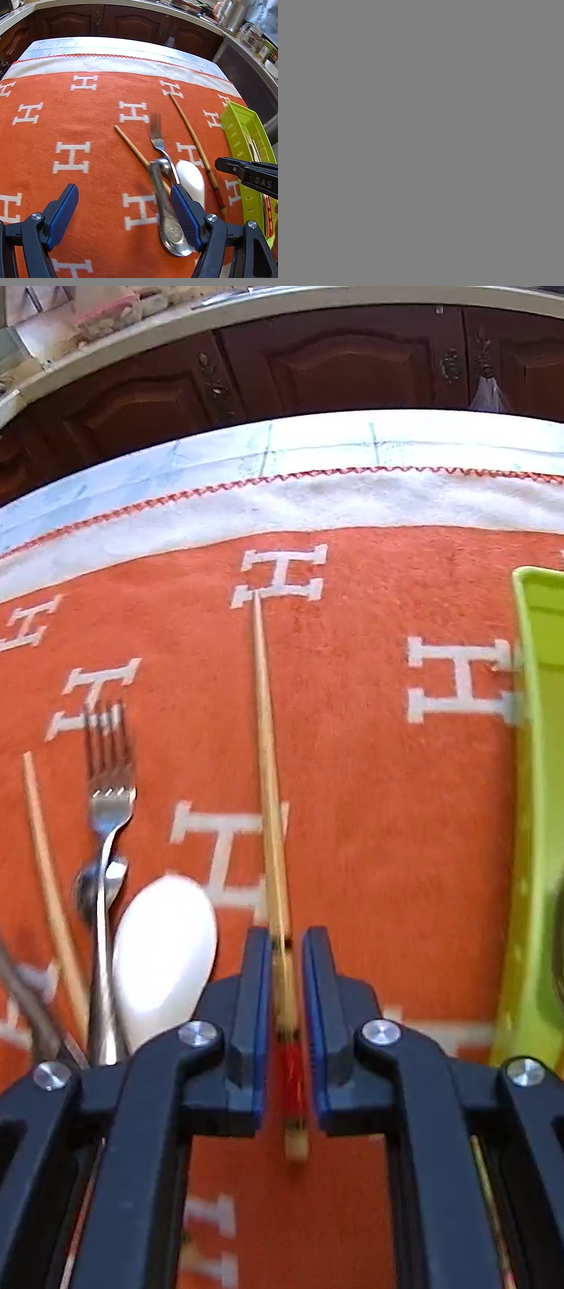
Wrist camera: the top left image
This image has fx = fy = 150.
farther of the blurred steel spoon at (169,229) and the fork at (156,135): the fork
farther target (the white ceramic spoon at (192,180), the point at (147,120)): the point at (147,120)
the orange H-patterned cloth at (74,108) distance from lens: 0.220m
estimated depth of the bare chopstick at (135,150): 0.204m
range delta the point at (160,51) minus the point at (185,265): 0.268m
the point at (108,161) depth: 0.191m
the point at (170,169) distance to camera: 0.199m
range to the point at (196,160): 0.228m
